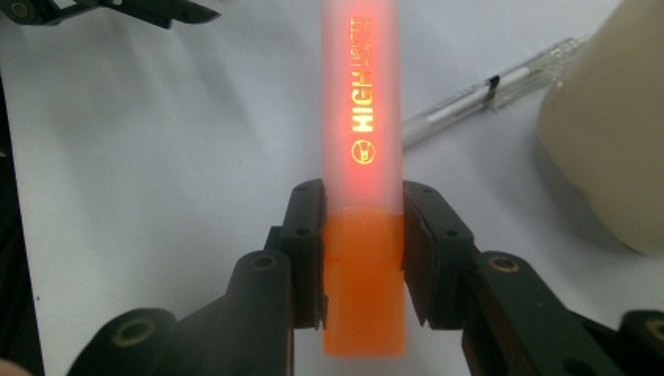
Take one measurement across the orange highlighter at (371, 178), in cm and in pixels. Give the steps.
Actual span ~ 2.0 cm
Edge pixels: (323, 178), (401, 178)
Span in pixels = 401 - 323 = 78 px
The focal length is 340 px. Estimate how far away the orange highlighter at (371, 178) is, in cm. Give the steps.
Distance from the camera = focal length * actual span / span in pixels = 340 * 2.0 / 78 = 8.7 cm
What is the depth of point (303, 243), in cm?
6.8
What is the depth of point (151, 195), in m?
0.18
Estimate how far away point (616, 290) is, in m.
0.14
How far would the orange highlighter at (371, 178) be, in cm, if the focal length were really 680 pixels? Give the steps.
Distance from the camera = focal length * actual span / span in pixels = 680 * 2.0 / 78 = 17.4 cm
